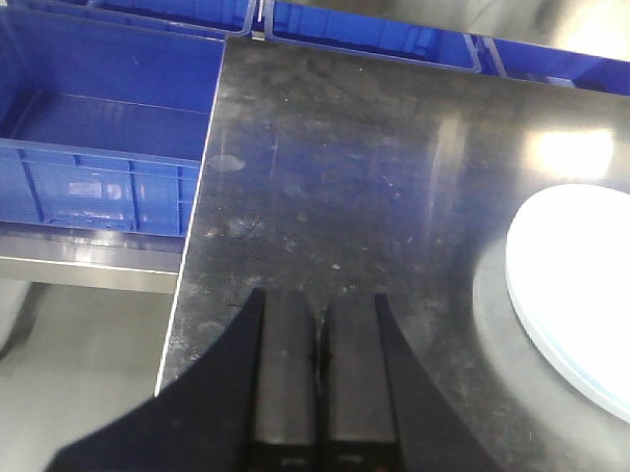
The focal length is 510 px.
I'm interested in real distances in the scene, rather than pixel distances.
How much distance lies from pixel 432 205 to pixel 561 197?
8.9 cm

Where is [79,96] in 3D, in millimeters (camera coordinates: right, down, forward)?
(-452, -269, 976)

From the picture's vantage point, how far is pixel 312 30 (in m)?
1.212

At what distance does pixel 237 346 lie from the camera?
0.094m

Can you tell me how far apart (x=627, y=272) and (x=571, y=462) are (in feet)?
0.499

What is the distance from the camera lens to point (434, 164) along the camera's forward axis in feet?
1.356

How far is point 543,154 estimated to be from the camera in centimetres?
44.8

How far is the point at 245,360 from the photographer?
90 millimetres

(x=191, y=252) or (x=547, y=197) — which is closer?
(x=191, y=252)

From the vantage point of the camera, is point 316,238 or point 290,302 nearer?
point 290,302

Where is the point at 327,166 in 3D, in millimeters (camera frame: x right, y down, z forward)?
(9, -52, 388)

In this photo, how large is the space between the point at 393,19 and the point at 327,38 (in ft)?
2.675

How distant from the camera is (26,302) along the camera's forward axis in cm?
116.0

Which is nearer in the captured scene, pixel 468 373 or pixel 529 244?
pixel 468 373

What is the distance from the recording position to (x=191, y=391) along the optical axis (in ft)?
0.263

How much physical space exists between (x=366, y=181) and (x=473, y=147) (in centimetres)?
11.4

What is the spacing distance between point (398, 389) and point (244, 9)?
3.961ft

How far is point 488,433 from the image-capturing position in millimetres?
283

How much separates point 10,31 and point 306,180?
778mm

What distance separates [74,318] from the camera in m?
1.159

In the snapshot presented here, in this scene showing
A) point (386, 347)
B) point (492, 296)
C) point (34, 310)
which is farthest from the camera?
point (34, 310)

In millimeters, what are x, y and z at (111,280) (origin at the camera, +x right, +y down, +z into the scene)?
(-308, 67, 779)

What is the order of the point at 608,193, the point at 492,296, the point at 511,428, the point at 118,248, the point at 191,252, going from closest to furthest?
the point at 511,428 → the point at 191,252 → the point at 492,296 → the point at 608,193 → the point at 118,248
